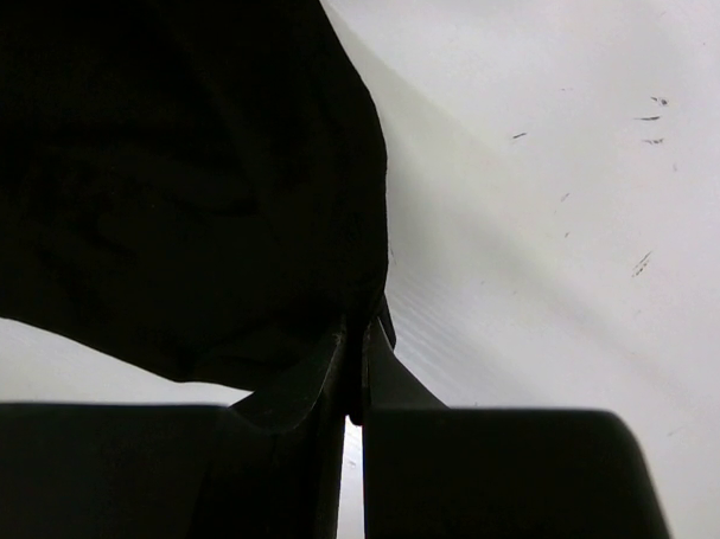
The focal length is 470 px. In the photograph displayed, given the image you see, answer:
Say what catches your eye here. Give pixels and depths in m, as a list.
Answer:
- clothing [176,174]: 0.231 m

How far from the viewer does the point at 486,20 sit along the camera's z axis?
0.794 ft

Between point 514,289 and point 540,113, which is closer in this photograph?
point 540,113

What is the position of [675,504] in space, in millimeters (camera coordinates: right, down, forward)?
(238, 177, 341)

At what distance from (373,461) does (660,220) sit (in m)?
0.31

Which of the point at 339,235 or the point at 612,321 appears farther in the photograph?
the point at 612,321

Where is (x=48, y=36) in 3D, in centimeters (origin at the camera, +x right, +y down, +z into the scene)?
(-14.0, -10.5, 21.1)

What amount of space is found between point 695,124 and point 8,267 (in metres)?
0.39

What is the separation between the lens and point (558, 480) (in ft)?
0.10

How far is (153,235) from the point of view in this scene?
0.24 meters

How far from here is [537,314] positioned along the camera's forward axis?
289mm

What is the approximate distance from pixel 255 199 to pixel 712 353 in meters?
0.32

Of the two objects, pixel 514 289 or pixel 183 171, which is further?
pixel 514 289

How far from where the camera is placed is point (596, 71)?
254 mm

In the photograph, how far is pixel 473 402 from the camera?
301 mm

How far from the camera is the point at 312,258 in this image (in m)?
0.25

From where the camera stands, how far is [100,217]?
0.24 meters

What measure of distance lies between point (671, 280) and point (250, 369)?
269 millimetres
